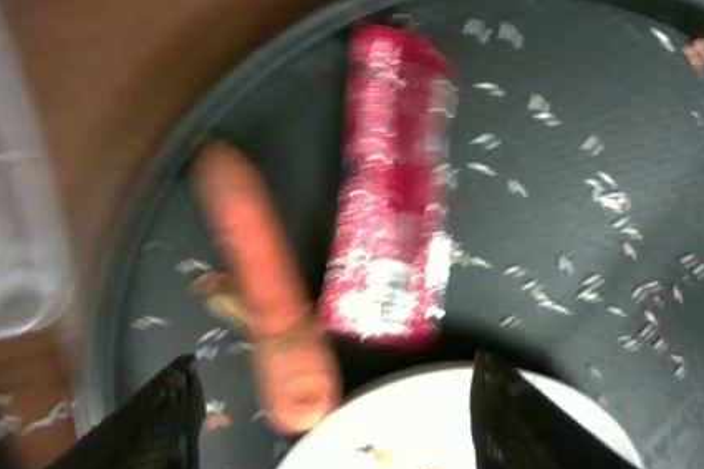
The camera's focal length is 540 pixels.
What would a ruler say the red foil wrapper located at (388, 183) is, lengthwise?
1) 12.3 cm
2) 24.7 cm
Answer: 1
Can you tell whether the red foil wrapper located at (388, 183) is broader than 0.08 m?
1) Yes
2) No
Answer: 2
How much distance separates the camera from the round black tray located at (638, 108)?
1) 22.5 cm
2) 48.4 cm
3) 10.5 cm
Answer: 1
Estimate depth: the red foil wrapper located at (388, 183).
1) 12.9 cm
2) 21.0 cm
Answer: 2
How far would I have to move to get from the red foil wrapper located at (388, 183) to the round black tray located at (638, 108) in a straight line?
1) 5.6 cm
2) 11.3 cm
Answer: 2
